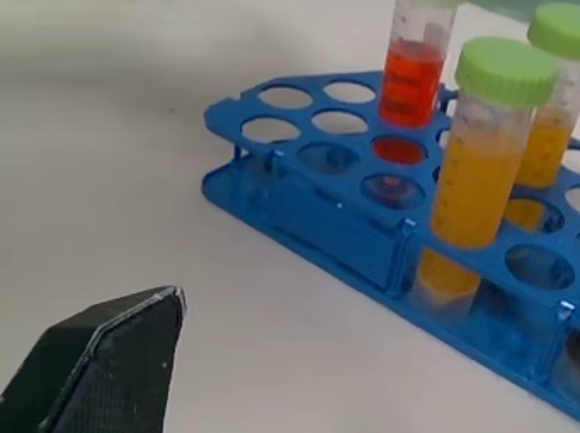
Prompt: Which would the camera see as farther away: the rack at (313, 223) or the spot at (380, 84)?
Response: Looks like the spot at (380, 84).

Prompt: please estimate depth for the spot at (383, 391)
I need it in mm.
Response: Looks like 257 millimeters.

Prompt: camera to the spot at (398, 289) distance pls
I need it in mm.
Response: Close to 289 millimeters.

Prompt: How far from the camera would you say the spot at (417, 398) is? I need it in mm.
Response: Estimated at 254 millimeters.

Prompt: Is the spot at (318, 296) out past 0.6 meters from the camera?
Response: No.

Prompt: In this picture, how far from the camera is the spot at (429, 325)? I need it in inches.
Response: 11.1 inches.

